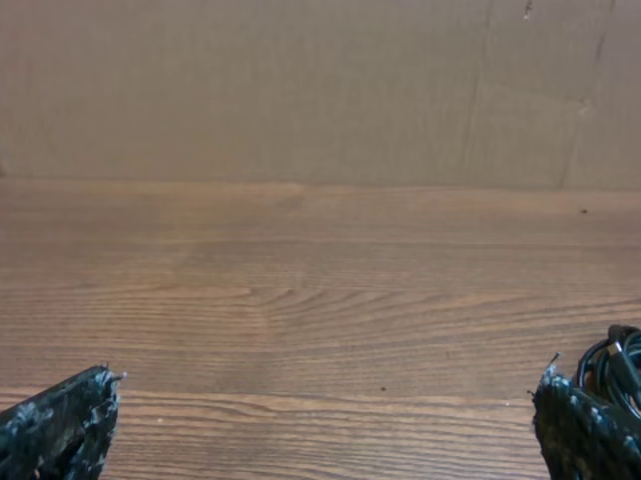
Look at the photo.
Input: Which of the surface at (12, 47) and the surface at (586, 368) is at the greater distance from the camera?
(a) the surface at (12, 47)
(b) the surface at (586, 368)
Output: a
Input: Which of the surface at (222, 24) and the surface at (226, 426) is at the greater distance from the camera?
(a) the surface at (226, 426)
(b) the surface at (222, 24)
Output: b
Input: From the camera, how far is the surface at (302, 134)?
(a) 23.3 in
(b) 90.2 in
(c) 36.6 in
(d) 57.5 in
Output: a
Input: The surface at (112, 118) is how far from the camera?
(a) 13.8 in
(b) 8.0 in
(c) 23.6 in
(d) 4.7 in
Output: c
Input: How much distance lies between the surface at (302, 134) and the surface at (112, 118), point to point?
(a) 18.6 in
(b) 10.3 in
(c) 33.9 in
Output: b
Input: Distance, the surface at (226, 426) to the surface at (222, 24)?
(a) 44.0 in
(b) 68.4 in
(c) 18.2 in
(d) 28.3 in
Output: c
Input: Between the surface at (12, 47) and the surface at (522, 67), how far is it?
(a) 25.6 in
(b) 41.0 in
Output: a
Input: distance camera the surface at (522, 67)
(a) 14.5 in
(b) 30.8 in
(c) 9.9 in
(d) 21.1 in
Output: d
